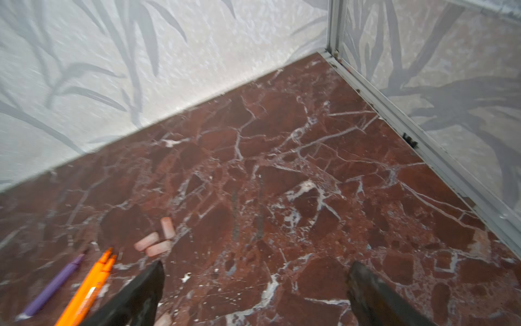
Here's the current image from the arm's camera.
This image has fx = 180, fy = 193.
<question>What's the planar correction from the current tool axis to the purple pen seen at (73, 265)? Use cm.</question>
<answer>Left: 33.4 cm, down: 22.4 cm.</answer>
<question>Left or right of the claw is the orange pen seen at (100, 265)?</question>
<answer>Left.</answer>
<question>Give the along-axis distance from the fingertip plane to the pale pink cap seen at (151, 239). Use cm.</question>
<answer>Around 17.5 cm.</answer>
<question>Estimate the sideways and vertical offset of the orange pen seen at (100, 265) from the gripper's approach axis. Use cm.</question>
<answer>Left: 27.1 cm, down: 21.1 cm.</answer>
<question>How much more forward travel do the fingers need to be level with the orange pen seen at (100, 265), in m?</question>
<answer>Around 0.158 m.</answer>
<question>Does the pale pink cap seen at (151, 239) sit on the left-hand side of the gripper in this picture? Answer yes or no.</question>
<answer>Yes.</answer>
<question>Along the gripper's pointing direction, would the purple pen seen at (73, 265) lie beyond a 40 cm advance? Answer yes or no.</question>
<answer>No.</answer>
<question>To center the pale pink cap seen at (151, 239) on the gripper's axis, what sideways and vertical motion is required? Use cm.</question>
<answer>Left: 17.9 cm, down: 17.0 cm.</answer>
